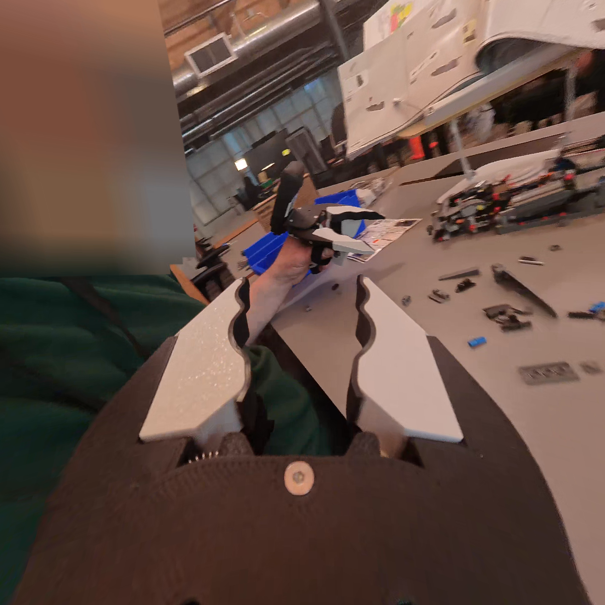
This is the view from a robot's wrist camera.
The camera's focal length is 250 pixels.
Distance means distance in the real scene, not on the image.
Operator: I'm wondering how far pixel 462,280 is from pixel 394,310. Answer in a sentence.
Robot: The estimated distance from pixel 462,280 to pixel 394,310 is 281 millimetres.
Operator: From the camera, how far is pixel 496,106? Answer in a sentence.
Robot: Judging by eye, pixel 496,106 is 1931 millimetres from the camera.
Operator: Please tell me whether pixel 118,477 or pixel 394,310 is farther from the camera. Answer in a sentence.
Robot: Seen from the camera, of pixel 118,477 and pixel 394,310 the further one is pixel 394,310.
